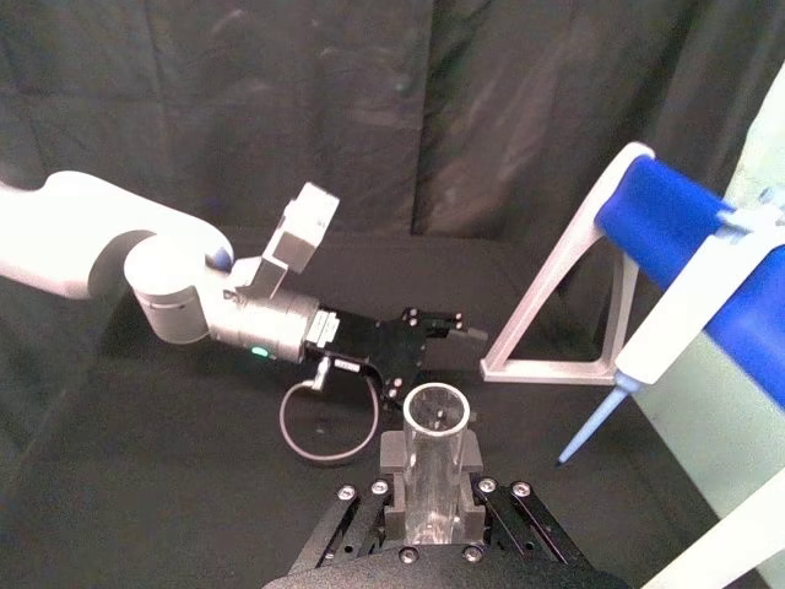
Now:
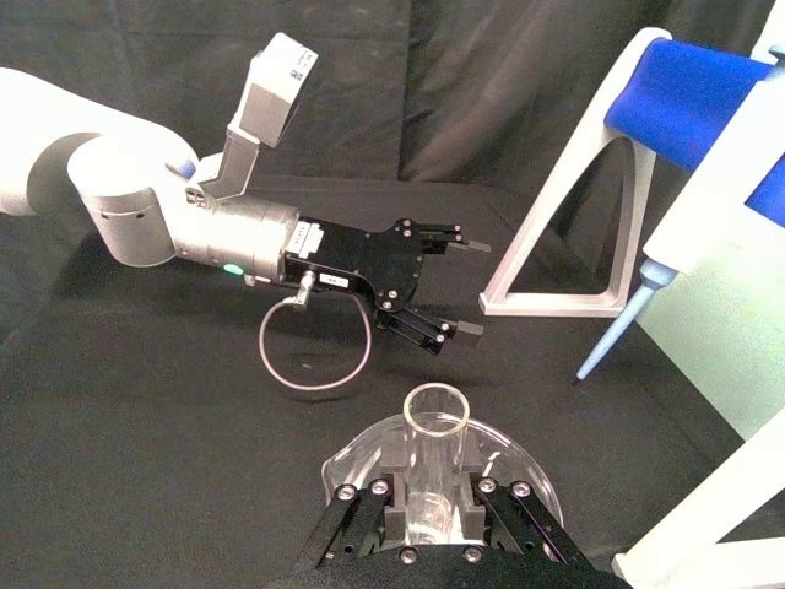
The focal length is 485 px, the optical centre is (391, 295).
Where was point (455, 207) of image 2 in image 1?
[464, 266]
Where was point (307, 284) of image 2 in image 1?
[323, 369]
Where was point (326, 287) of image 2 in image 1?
[340, 370]
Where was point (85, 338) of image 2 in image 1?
[125, 398]
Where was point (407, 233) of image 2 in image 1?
[413, 322]
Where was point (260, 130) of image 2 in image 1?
[289, 261]
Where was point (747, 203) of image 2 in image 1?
[705, 328]
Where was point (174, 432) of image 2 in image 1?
[203, 494]
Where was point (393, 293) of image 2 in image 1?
[398, 381]
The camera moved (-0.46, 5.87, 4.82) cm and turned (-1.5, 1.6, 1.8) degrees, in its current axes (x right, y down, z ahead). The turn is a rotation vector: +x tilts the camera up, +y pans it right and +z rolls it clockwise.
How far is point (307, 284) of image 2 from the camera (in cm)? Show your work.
In image 1: (323, 369)
Lens distortion: small
Corrected for the turn = (323, 369) rotated by (1.5, -1.6, -1.8) degrees = (312, 359)
Parallax in y = 359 - 284 = 75 px
Pixels from centre = 359 - 295 = 64 px
Depth = (focal length × move down - pixels from centre × move ahead) / parallax = (485 × 5.87 - 64 × 4.82) / 75 = (2846.95 - 308.48) / 75 = 2538.47 / 75 = 33.8 cm
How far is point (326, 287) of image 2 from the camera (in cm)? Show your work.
In image 1: (340, 370)
Lens distortion: small
Corrected for the turn = (340, 370) rotated by (1.5, -1.6, -1.8) degrees = (329, 359)
Parallax in y = 359 - 287 = 72 px
Pixels from centre = 359 - 295 = 64 px
Depth = (focal length × move down - pixels from centre × move ahead) / parallax = (485 × 5.87 - 64 × 4.82) / 72 = (2846.95 - 308.48) / 72 = 2538.47 / 72 = 35.3 cm
